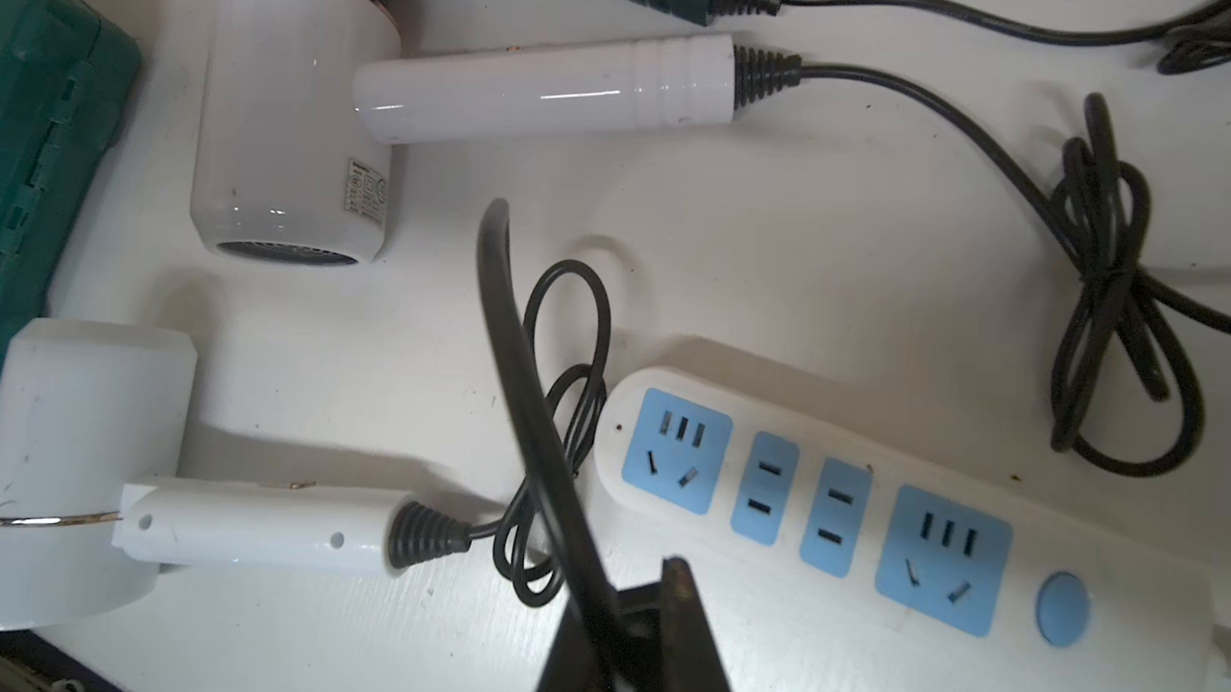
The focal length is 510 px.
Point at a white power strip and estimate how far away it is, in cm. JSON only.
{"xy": [1127, 615], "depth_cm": 15.1}
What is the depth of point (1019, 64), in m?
0.207
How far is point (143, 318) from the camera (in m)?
0.289
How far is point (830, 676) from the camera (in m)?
0.190
